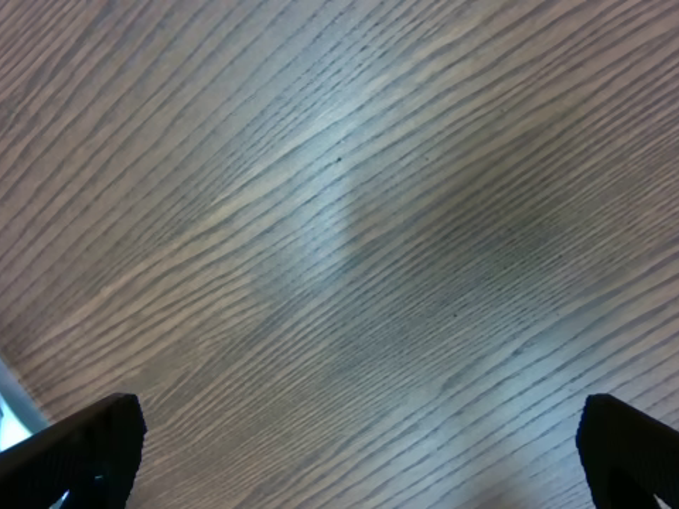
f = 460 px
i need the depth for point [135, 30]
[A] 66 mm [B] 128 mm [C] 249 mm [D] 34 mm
C
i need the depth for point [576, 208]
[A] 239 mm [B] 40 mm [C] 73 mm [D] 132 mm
A
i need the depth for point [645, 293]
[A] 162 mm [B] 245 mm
B
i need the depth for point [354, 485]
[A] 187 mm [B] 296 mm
B
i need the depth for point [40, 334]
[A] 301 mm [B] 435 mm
A
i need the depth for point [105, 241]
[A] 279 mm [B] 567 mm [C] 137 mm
A
